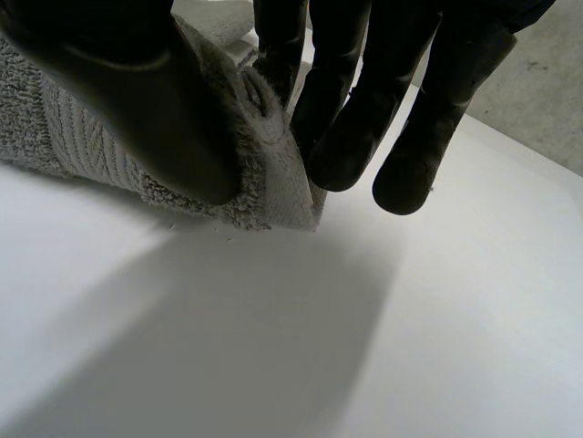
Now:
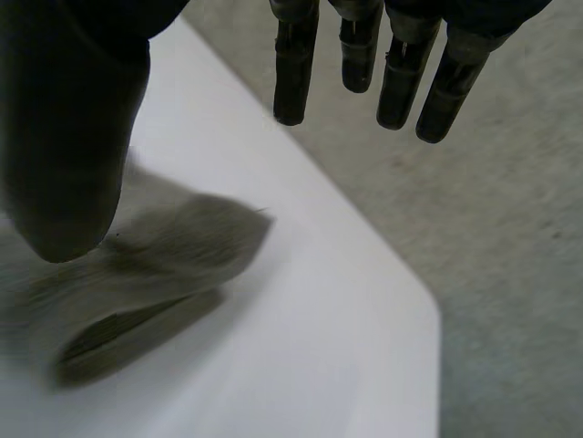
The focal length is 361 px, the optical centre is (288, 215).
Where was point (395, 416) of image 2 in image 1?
out of view
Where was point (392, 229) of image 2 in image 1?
[541, 136]
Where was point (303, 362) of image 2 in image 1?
[526, 219]
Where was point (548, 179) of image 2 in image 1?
out of view
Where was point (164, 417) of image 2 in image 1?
[440, 238]
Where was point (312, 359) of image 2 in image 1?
[532, 218]
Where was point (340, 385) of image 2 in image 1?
[570, 240]
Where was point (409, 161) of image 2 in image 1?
[545, 58]
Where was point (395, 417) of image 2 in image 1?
out of view
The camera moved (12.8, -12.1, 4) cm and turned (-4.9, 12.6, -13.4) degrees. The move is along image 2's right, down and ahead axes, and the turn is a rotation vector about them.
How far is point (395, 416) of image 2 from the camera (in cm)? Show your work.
Same point in image 1: out of view, so can't triangulate
Estimated depth ≈ 38.1 cm
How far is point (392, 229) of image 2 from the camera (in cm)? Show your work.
Same point in image 1: (541, 136)
Lens distortion: small
With the camera's turn undone = (541, 136) rotated by (4.9, -12.6, 13.4) degrees = (453, 161)
Shift in y = 161 − 229 = -68 px
Pixels from centre = 161 − 215 = -54 px
Depth = (focal length × move down − pixels from centre × move ahead) ÷ shift = (361 × (-12.1) − (-54) × 4) ÷ (-68) = (-4368.1 − (-216)) ÷ (-68) = -4152.1 ÷ (-68) = 61.1 cm
